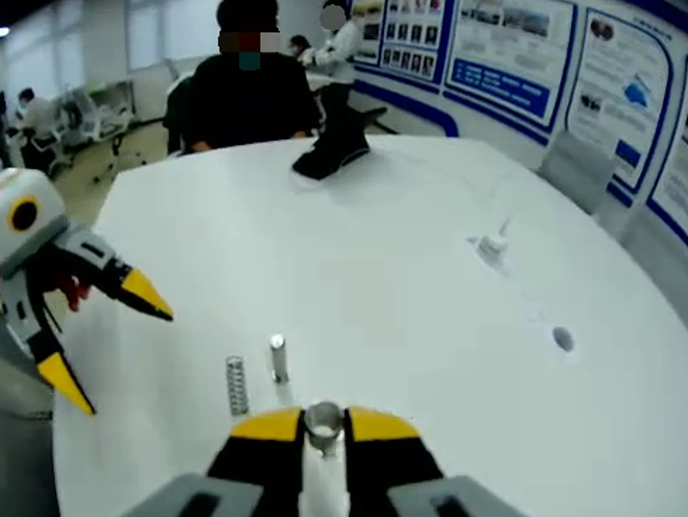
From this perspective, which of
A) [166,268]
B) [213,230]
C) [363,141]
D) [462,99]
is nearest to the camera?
[166,268]

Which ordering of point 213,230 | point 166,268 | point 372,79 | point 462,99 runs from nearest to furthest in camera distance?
point 166,268, point 213,230, point 462,99, point 372,79

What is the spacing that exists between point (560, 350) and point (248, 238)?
17.50 inches

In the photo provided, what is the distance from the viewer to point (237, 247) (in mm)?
370

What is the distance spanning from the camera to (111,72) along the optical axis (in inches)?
101.39

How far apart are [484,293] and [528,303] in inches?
2.88

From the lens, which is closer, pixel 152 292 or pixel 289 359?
pixel 152 292

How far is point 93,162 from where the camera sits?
2.382 meters

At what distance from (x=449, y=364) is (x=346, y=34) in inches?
94.32

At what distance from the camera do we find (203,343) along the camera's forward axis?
0.258 meters

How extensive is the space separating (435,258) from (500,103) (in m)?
2.227

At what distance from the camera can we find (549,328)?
12.56 inches

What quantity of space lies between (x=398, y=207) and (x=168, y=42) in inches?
175.87

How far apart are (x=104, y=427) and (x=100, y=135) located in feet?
8.688

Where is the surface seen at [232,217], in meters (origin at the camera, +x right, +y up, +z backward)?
(-0.166, 0.063, -0.421)

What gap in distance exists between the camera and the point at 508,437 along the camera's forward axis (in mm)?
211

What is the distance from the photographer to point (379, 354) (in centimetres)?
27.5

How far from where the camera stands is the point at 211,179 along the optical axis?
1.681 ft

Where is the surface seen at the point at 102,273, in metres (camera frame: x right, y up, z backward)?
(-0.179, -0.010, -0.166)

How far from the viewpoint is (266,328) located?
283 millimetres

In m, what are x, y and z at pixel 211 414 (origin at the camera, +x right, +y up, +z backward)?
(-0.110, -0.131, -0.206)

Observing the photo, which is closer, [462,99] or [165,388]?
[165,388]

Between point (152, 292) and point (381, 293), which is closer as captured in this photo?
point (152, 292)
